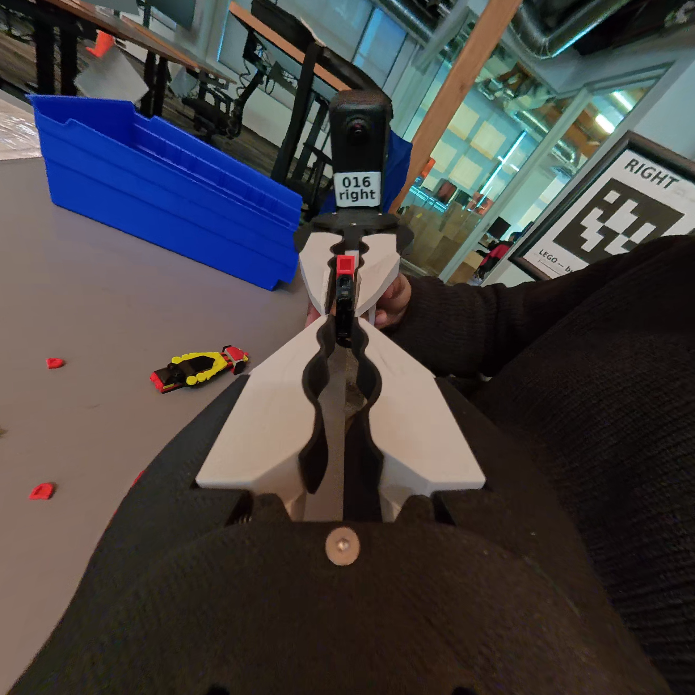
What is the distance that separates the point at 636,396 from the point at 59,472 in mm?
366

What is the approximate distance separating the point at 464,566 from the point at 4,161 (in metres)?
0.589

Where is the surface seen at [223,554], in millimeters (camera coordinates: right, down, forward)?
(-21, 35, 49)

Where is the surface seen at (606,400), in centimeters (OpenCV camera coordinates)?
(18.6, 3.8, 20.9)

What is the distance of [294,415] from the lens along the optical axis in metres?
0.080

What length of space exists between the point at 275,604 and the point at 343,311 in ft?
0.380

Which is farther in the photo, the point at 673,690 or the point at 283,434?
the point at 673,690

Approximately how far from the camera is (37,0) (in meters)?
1.604

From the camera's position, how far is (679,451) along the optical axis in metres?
0.167

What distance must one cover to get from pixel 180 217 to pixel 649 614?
507mm

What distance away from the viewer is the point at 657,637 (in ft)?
0.461

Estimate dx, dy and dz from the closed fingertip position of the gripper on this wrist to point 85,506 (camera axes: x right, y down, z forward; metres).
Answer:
(-0.148, 0.104, 0.013)

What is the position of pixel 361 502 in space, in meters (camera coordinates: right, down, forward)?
(0.012, 0.130, 0.244)

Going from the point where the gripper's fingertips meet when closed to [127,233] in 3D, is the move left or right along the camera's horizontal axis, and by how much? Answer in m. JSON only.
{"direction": "left", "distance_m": 0.278}

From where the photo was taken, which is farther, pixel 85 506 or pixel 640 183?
pixel 640 183

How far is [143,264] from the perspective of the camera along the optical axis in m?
0.340

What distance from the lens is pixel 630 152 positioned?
1.959ft

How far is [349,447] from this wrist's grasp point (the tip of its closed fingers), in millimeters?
186

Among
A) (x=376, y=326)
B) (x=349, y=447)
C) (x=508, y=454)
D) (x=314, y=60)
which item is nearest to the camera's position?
(x=508, y=454)

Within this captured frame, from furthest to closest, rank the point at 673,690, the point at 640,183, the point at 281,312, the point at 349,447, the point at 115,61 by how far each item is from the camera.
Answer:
1. the point at 115,61
2. the point at 640,183
3. the point at 281,312
4. the point at 349,447
5. the point at 673,690

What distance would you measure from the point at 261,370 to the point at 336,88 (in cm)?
166.5

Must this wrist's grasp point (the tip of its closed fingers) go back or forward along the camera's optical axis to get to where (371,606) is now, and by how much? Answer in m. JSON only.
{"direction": "back", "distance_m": 0.109}

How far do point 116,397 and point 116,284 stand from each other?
14.5 centimetres

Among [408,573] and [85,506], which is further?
[85,506]

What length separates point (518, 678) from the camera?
0.038 metres

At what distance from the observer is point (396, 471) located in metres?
0.068

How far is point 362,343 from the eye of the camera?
0.123 meters
